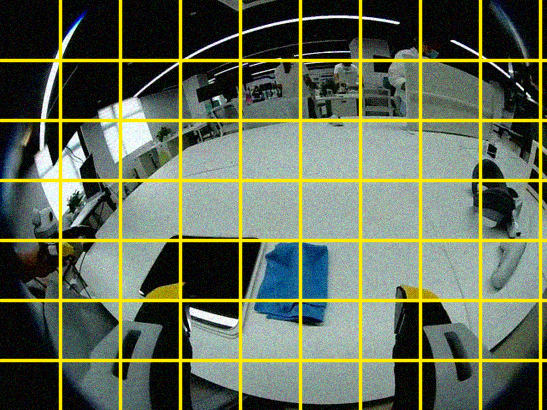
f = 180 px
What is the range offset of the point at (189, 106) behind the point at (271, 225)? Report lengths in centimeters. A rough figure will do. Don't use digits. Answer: four hundred thirty-nine centimetres
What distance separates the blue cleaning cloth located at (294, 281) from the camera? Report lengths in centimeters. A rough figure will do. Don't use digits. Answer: twenty centimetres
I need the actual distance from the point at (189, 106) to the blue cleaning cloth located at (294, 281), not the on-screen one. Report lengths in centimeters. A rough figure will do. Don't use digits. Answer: six hundred fifty-one centimetres
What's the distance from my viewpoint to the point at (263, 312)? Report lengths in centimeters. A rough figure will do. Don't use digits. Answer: twenty centimetres
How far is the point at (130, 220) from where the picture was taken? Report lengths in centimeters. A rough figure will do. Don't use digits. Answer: forty-eight centimetres
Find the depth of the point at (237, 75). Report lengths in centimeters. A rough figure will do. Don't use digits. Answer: two hundred twelve centimetres
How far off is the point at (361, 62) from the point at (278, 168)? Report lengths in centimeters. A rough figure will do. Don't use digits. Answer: five hundred thirty centimetres
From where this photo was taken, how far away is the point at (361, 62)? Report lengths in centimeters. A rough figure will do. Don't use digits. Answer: three hundred forty-one centimetres
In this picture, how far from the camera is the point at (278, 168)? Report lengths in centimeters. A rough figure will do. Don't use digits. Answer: fifty-one centimetres
